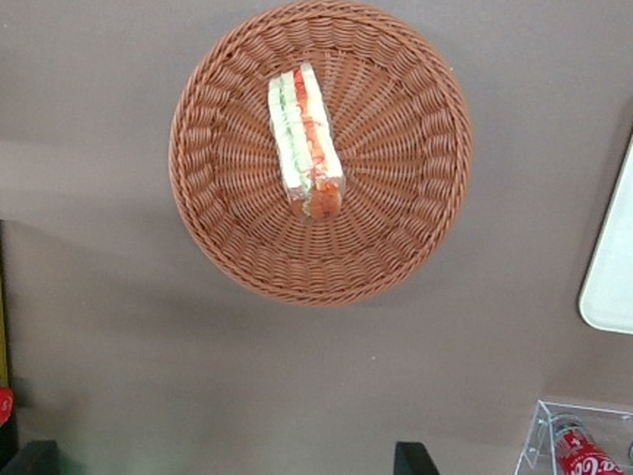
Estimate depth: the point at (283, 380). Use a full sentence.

The picture puts the point at (283, 380) at a depth of 682 mm.

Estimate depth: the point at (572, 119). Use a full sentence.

The distance from the camera to the point at (572, 119) is 606 mm.

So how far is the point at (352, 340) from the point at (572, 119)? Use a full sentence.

The straight-line distance between the point at (352, 340) and the point at (572, 119) is 331 mm.

